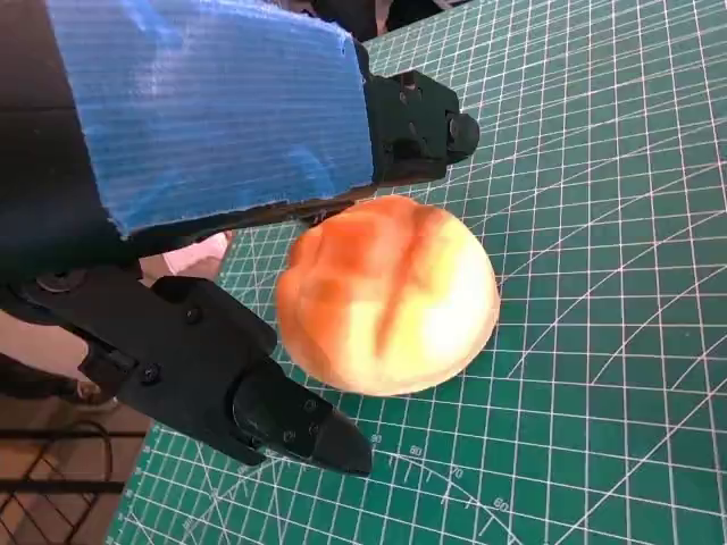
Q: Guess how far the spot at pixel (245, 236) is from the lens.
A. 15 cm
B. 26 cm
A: B.
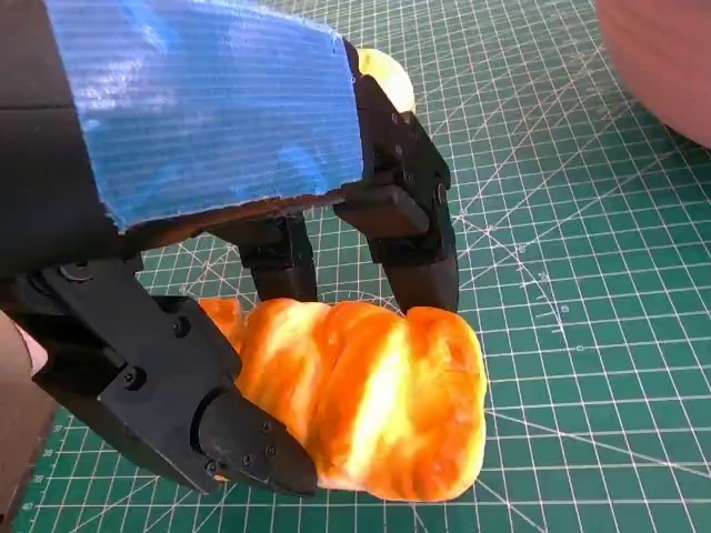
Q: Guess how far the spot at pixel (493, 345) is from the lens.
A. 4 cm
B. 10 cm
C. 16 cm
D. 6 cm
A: C.
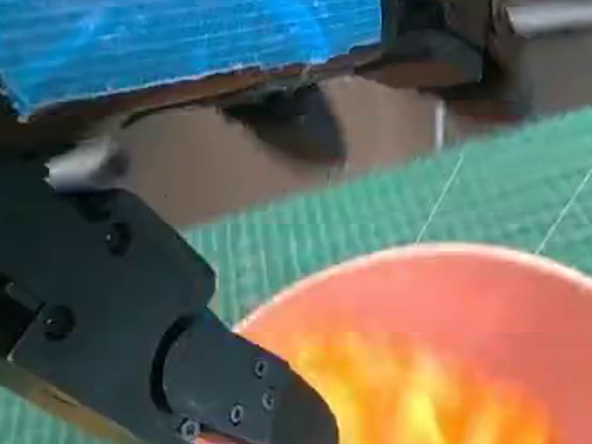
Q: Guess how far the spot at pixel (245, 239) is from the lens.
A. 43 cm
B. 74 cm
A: A.
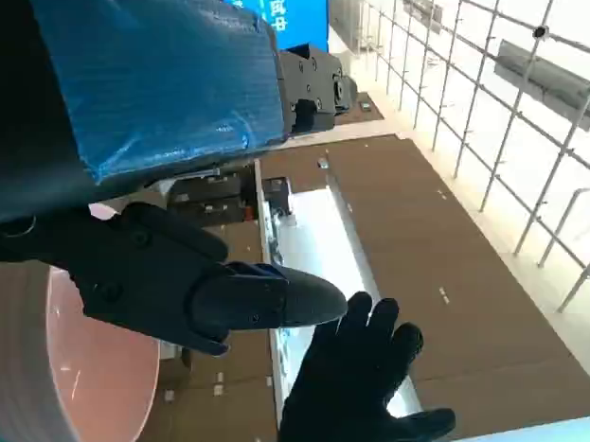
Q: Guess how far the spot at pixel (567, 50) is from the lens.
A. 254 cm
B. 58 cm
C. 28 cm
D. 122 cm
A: A.
